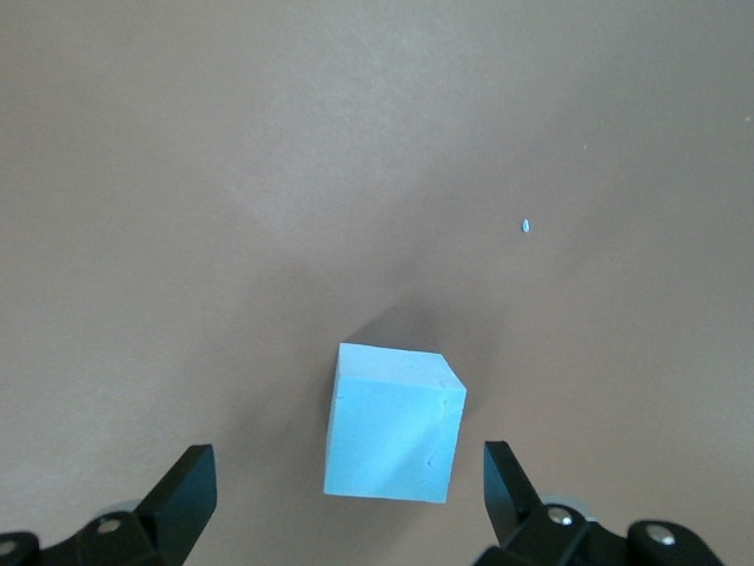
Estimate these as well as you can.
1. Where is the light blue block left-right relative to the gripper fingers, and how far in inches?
0.7 inches right
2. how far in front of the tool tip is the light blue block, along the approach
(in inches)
1.9 inches
